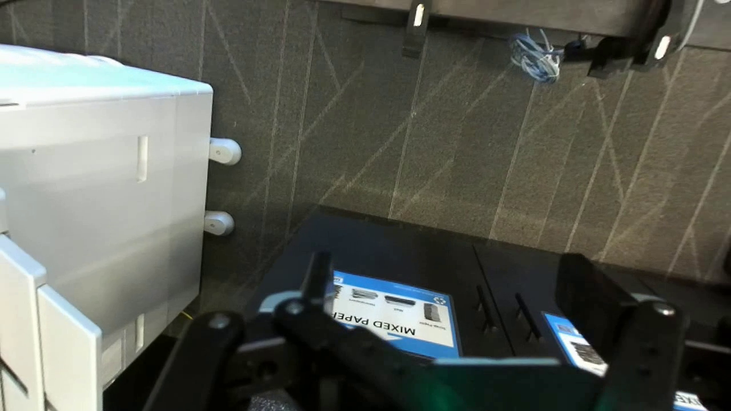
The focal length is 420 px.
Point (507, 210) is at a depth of 48.3 in.
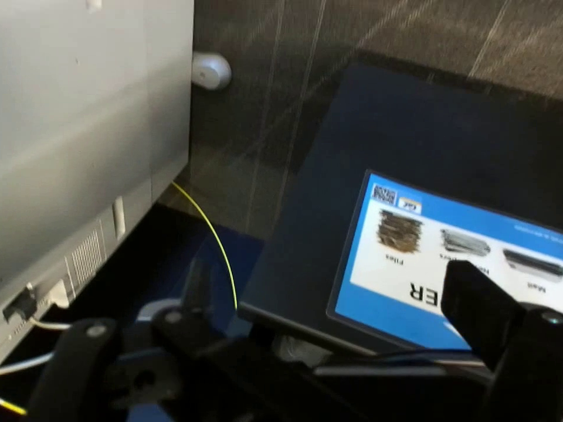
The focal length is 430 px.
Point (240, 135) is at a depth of 42.0 in.
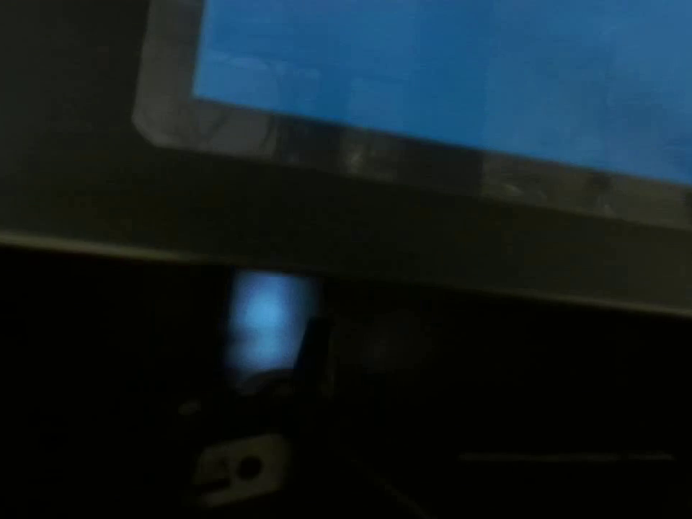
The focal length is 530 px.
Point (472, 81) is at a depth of 3.5 in.
